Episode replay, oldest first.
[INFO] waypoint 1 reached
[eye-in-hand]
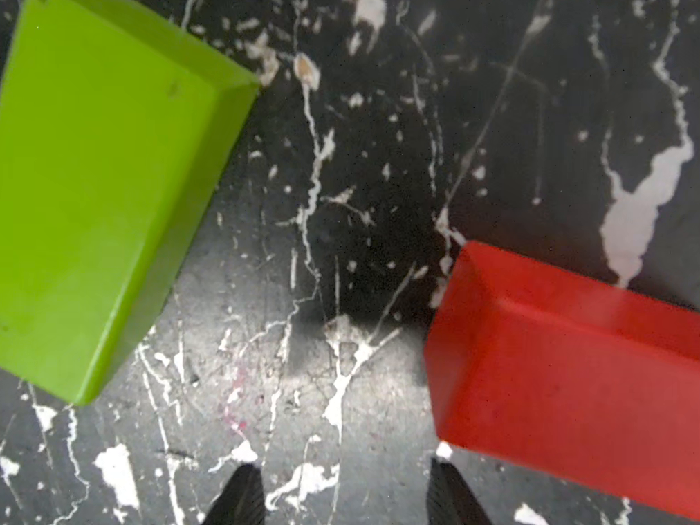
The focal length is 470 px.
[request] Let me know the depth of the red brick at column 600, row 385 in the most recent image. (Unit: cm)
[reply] ~7.9 cm
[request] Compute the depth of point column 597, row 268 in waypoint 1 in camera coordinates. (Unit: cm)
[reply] ~10.2 cm
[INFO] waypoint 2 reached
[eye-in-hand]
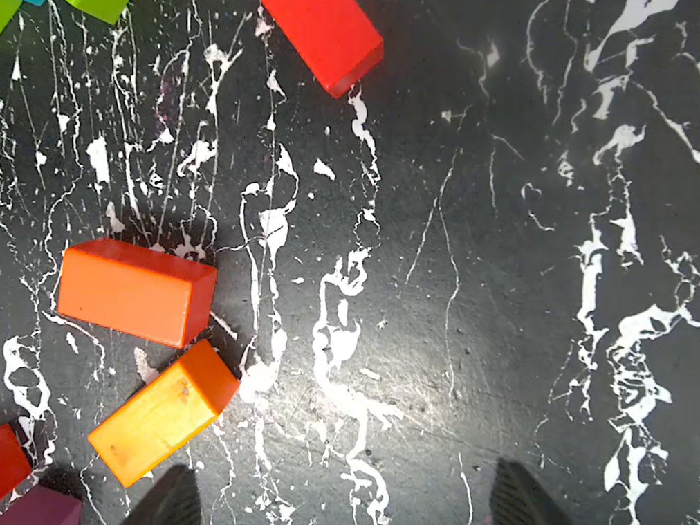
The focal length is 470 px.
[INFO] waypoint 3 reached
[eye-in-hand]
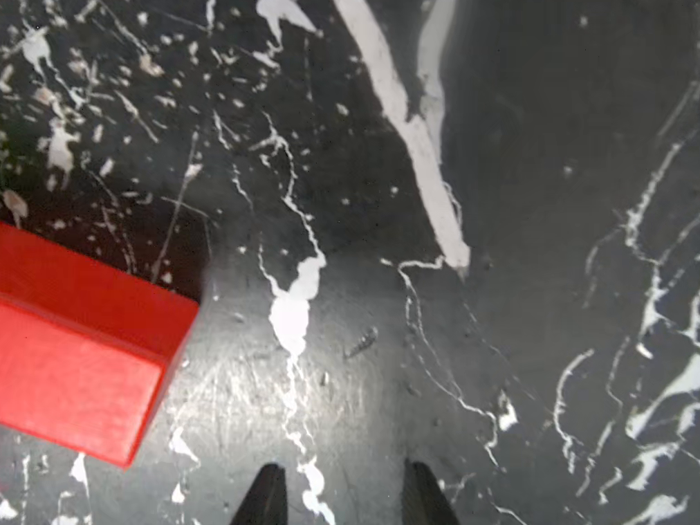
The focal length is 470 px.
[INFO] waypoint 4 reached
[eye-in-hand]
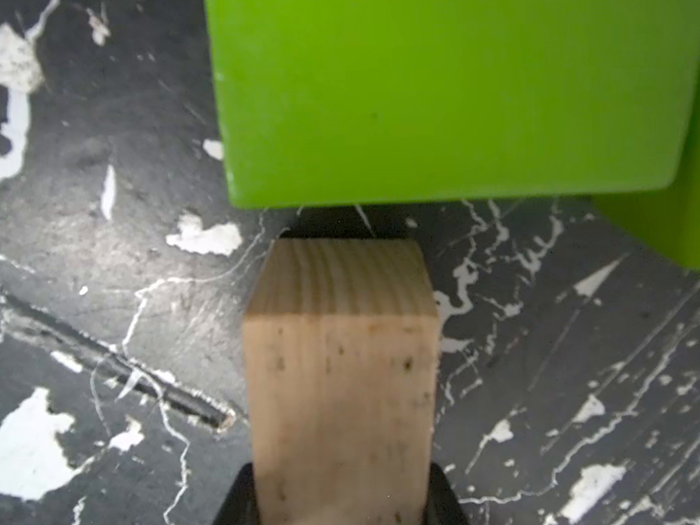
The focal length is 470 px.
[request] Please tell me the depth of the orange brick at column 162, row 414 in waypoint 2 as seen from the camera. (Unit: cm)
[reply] ~21.5 cm
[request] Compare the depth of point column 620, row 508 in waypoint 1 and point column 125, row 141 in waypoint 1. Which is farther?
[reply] Point column 620, row 508 in waypoint 1
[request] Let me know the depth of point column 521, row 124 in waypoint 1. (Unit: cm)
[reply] ~9.2 cm
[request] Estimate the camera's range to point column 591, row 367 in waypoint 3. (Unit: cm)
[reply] ~14.0 cm
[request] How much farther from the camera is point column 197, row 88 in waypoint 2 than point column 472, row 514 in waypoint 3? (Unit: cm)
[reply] 5.8 cm
